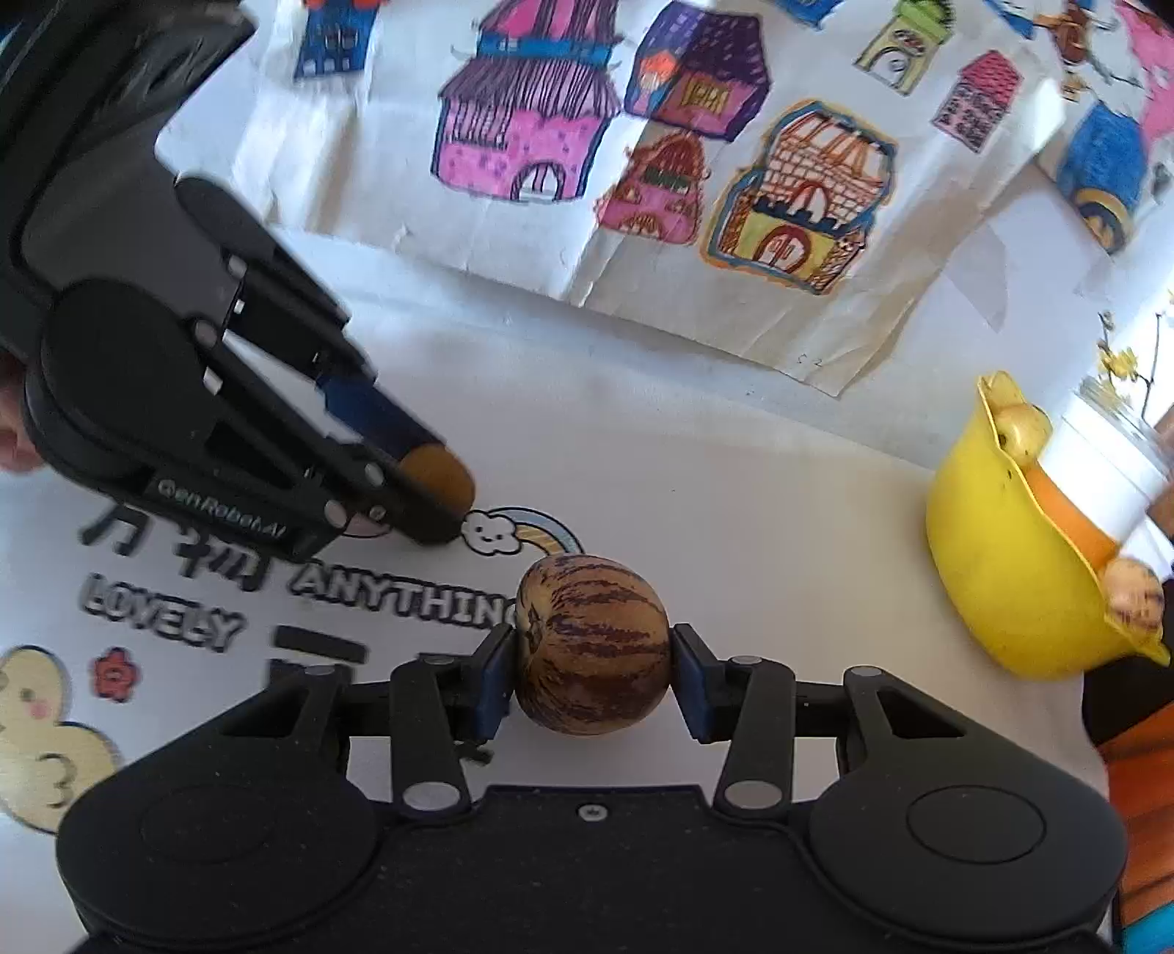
- Euclidean the yellow bowl at pixel (1025, 591)–the striped tan-and-purple melon-like fruit at pixel (593, 657): 23.8 cm
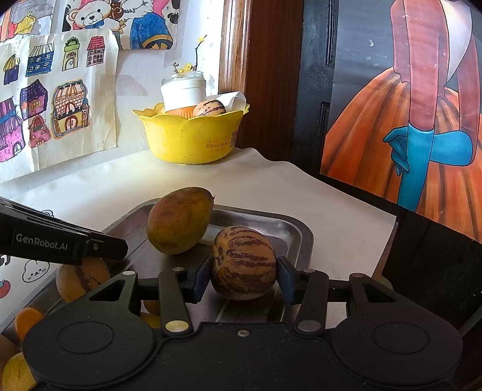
- Euclidean the metal tray at pixel (292, 239)–the yellow bowl at pixel (198, 140): 22.3 cm
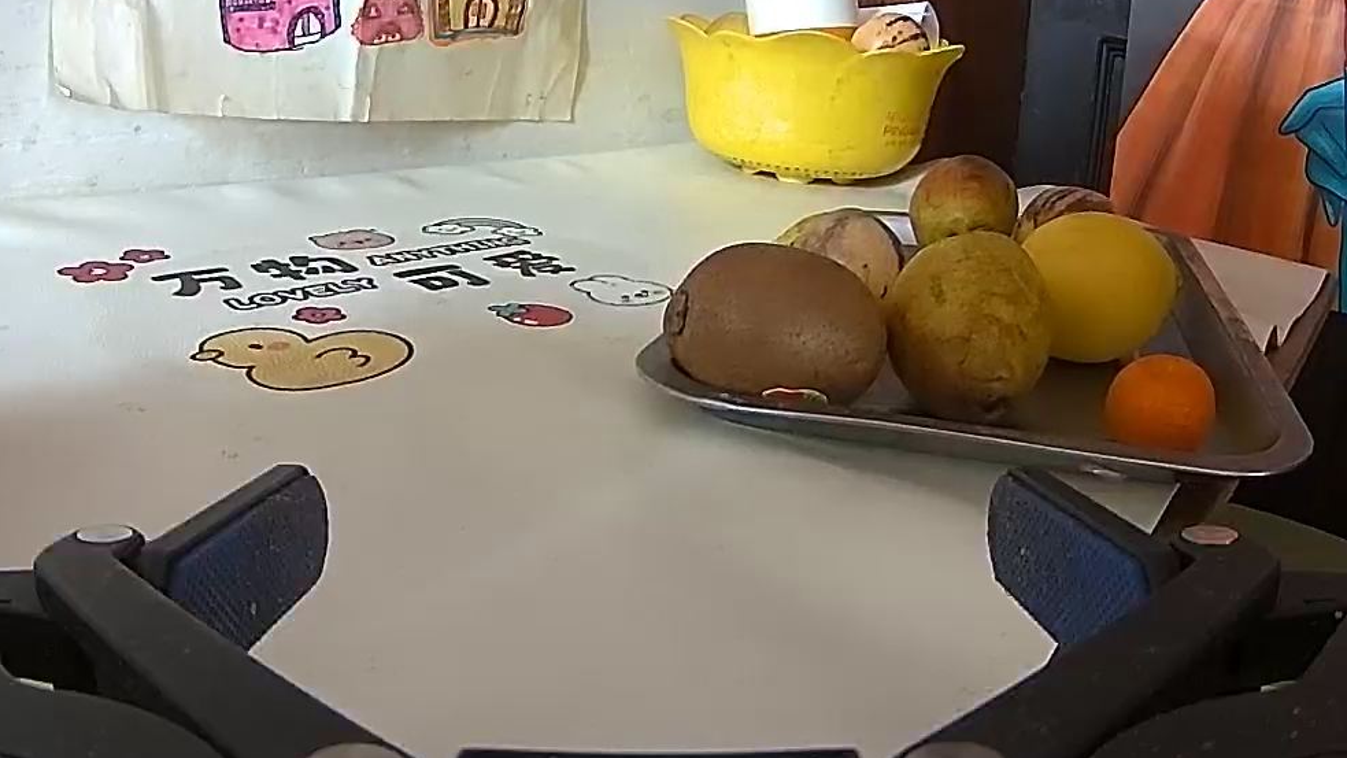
- Euclidean the metal tray at pixel (1258, 436)–the brown fruit at pixel (755, 320): 15.3 cm
